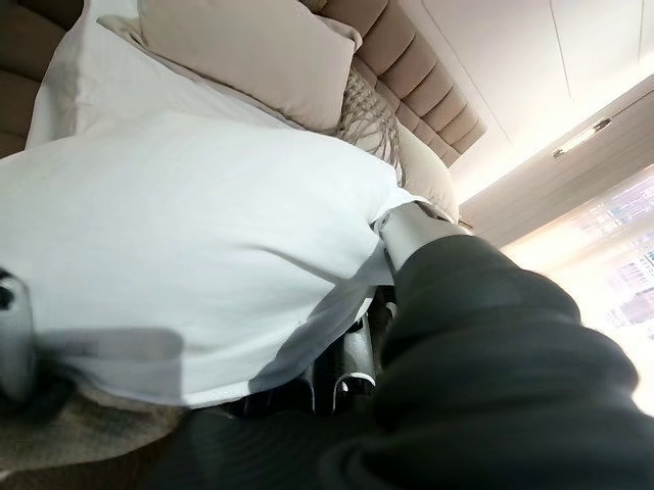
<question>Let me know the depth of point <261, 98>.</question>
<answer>31.5in</answer>
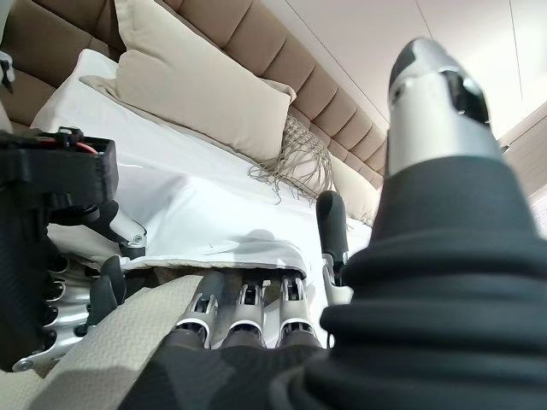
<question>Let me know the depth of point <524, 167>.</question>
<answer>78.6in</answer>
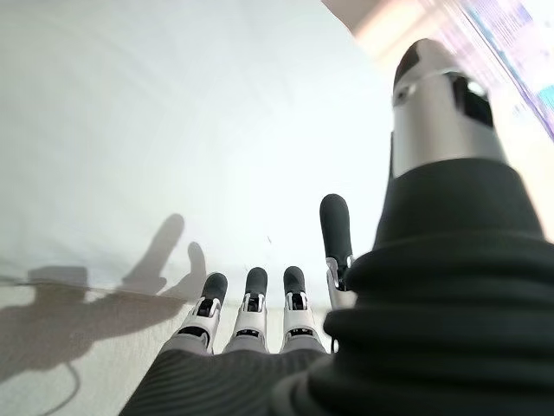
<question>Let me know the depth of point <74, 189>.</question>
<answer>8.7in</answer>
